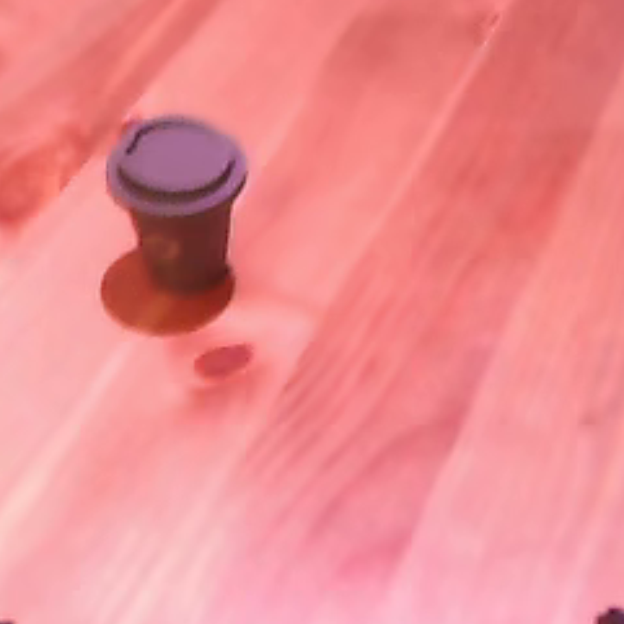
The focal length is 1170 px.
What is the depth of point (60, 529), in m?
0.28
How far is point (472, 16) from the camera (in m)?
0.41
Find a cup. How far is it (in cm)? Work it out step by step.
Pixel: (174, 169)
Edges: (178, 117), (178, 291)
Span in the image = 291 − 117 = 174 px
True span ≈ 4.6 cm
Depth = focal length × true span ÷ span in the image = 1170 × 4.6 ÷ 174 = 30.9 cm
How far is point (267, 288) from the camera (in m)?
0.33
